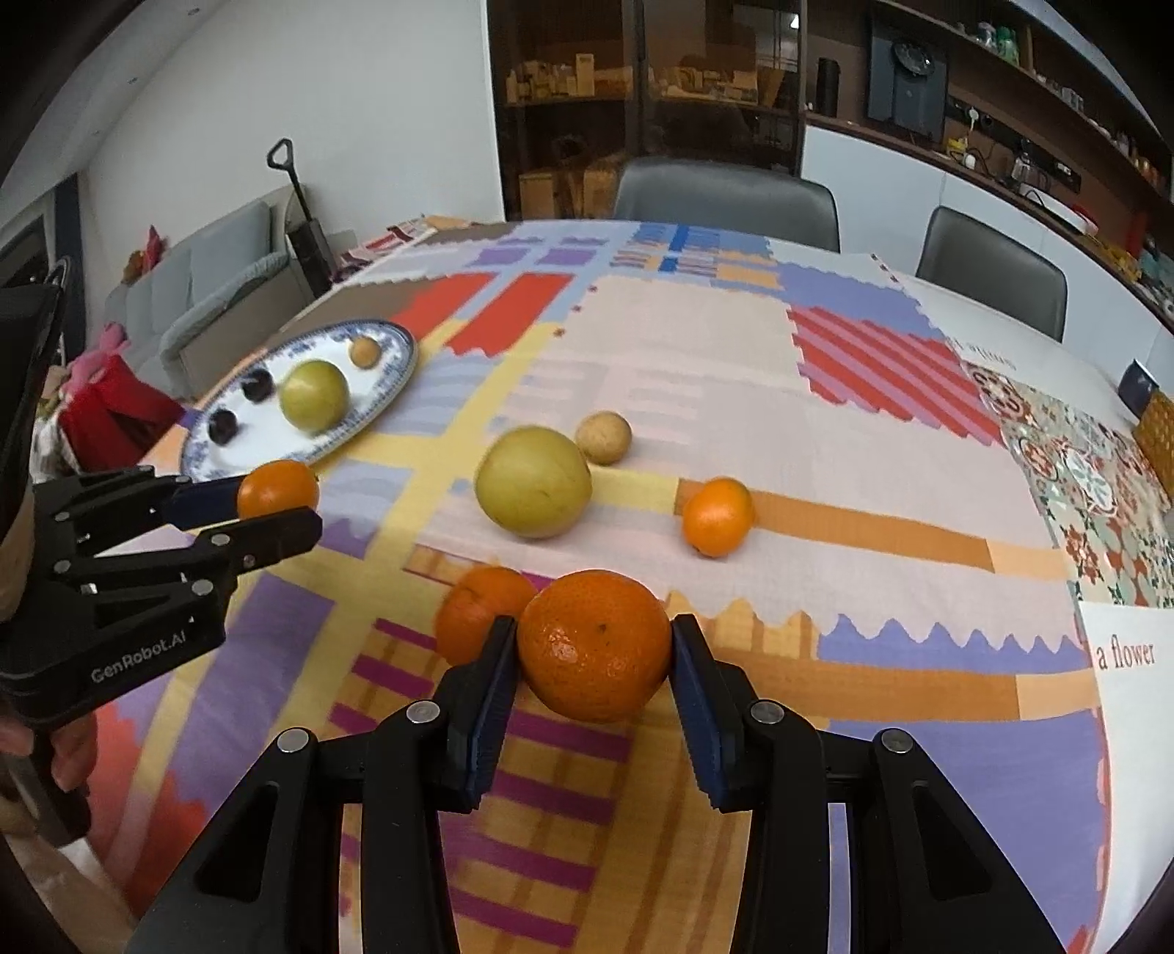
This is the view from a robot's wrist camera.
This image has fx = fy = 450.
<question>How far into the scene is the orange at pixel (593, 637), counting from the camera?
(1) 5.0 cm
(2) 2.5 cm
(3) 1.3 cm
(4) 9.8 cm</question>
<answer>4</answer>
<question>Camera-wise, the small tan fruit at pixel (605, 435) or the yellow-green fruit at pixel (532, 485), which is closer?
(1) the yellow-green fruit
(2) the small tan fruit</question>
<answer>1</answer>
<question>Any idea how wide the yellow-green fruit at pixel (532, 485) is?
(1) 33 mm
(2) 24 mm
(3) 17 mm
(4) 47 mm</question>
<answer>4</answer>
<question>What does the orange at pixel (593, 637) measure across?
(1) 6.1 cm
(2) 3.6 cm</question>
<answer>2</answer>
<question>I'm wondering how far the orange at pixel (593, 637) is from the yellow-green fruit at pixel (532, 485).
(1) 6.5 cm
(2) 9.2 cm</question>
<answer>2</answer>
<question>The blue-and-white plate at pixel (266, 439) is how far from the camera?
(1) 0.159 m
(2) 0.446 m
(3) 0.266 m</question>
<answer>3</answer>
